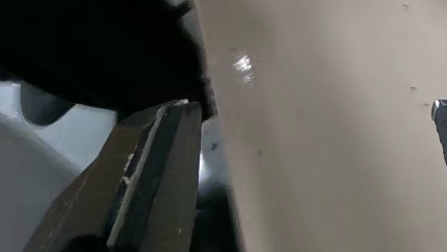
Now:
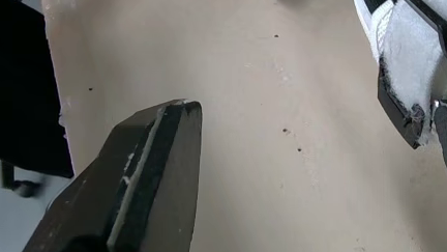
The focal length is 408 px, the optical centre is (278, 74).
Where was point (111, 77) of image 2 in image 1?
[253, 33]
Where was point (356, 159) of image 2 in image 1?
out of view
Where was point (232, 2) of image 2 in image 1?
out of view
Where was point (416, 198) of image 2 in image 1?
out of view
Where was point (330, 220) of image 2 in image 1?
out of view
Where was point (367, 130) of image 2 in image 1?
out of view
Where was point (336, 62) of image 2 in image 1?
out of view
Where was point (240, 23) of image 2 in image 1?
out of view
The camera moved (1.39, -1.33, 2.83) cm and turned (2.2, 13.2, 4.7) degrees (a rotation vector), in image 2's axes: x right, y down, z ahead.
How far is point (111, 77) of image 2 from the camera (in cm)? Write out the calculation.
Same point in image 1: (253, 33)
Lens distortion: small
Corrected for the turn = (253, 33) rotated by (-2.2, -13.2, -4.7) degrees = (153, 54)
Disparity in x = 153 - 111 = 42 px
Pixels from centre = 153 - 278 = -125 px
Depth = (focal length · move right - pixels from centre · move ahead) / disparity = (408 · 1.39 - (-125) · 2.83) / 42 = (567.12 - (-353.75)) / 42 = 920.87 / 42 = 21.9 cm
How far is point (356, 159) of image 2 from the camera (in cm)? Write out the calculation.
Same point in image 1: out of view, so can't triangulate
Depth ≈ 15.0 cm
